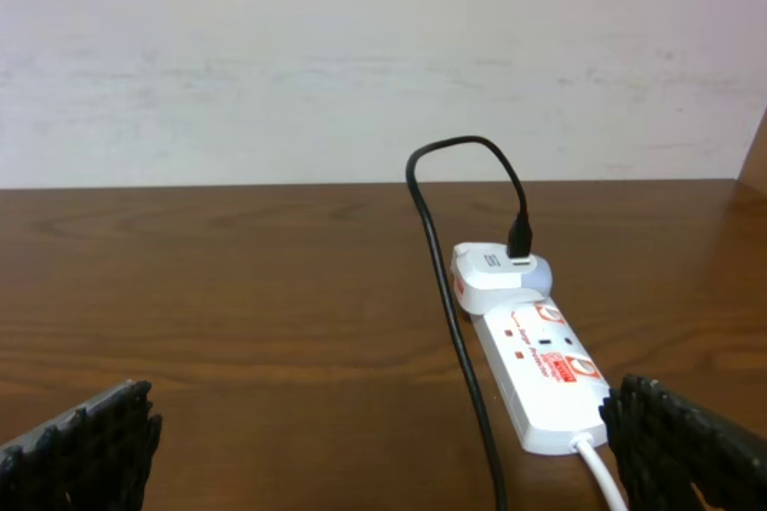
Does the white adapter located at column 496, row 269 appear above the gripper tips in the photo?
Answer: Yes.
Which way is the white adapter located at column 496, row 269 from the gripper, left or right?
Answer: Right.
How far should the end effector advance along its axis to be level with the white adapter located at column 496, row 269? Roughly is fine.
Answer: 26 cm.
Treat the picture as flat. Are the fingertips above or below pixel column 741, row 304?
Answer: Below.
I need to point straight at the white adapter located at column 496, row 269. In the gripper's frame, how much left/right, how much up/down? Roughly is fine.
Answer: 10 cm right; 9 cm down.
